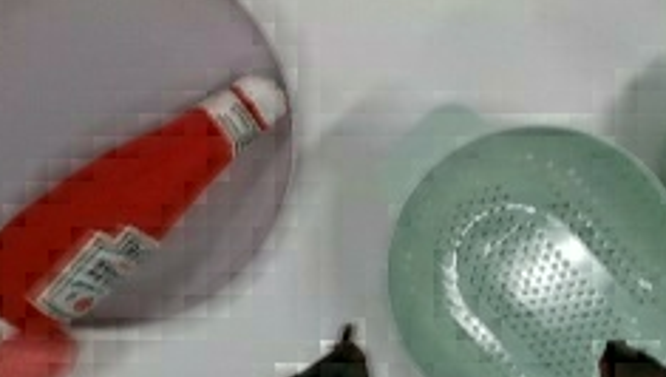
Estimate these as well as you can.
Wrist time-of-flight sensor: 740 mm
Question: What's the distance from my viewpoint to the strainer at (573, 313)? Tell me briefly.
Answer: About 54.9 cm from the camera.

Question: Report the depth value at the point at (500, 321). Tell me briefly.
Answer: Roughly 55.0 cm from the viewpoint.

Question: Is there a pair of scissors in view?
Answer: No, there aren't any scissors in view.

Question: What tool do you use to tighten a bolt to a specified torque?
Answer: A torque wrench

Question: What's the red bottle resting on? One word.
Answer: Plate

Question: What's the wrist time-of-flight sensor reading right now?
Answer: 740 mm

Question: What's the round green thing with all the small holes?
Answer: It's a colander.

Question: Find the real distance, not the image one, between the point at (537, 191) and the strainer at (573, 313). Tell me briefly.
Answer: I'd say 8.1 cm.

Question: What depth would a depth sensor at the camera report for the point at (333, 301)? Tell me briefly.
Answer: 58.1 cm.

